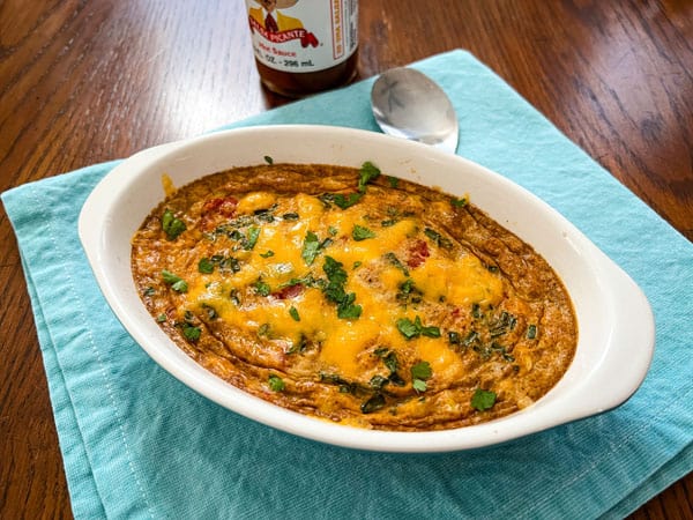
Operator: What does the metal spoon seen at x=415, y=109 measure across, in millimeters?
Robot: 34 mm
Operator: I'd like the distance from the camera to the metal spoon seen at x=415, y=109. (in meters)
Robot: Looks like 0.510 m.
